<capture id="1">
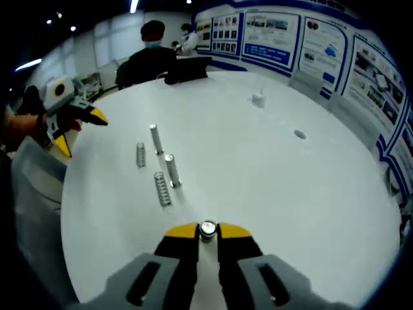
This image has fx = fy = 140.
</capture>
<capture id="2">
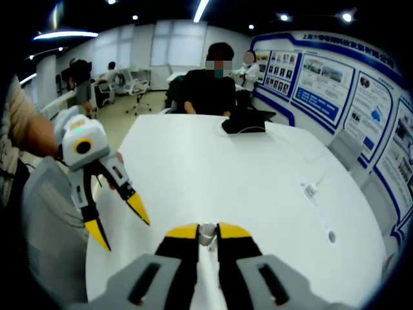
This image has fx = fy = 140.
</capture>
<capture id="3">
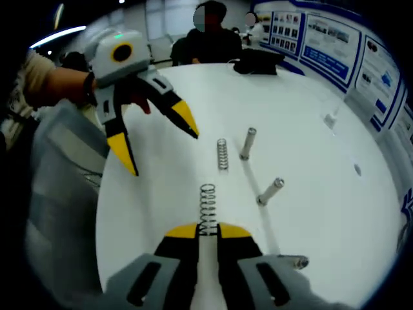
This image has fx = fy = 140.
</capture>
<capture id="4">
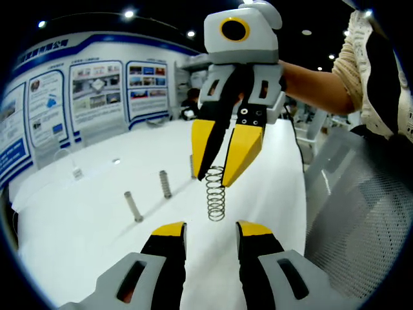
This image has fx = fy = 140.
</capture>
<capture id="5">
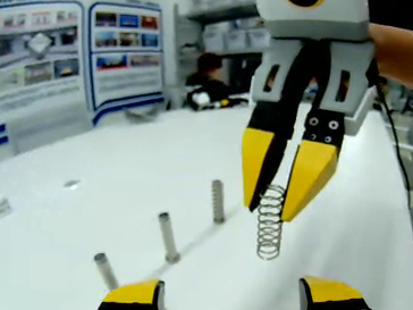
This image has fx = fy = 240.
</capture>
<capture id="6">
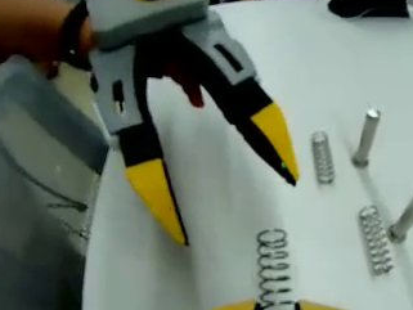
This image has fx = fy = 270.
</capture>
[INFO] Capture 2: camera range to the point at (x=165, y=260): 1.9 inches
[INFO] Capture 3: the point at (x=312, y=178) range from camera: 7.4 inches
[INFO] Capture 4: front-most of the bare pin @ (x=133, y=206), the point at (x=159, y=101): the bare pin @ (x=133, y=206)
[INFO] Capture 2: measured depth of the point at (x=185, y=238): 2.9 inches
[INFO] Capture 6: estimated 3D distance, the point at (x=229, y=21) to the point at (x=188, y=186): 16.7 inches
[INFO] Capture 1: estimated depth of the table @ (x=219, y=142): 10.4 inches
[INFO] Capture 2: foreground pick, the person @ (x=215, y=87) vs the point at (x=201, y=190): the point at (x=201, y=190)
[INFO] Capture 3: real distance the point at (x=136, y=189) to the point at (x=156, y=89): 5.6 inches
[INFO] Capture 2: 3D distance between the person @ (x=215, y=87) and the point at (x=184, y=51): 145.0 inches
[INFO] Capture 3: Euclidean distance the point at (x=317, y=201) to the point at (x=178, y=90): 16.8 inches
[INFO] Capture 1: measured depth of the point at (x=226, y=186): 7.7 inches
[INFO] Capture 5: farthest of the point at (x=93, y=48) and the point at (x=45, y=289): the point at (x=93, y=48)
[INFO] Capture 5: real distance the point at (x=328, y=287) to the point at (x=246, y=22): 124.4 inches
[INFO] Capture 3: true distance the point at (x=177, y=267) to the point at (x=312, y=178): 9.6 inches
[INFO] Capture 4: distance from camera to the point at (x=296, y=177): 11.7 inches
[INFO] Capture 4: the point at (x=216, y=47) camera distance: 4.1 inches
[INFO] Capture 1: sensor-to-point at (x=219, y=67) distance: 113.2 inches
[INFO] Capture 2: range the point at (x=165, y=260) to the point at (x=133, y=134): 19.6 inches
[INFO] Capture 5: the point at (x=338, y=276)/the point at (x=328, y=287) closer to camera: the point at (x=328, y=287)
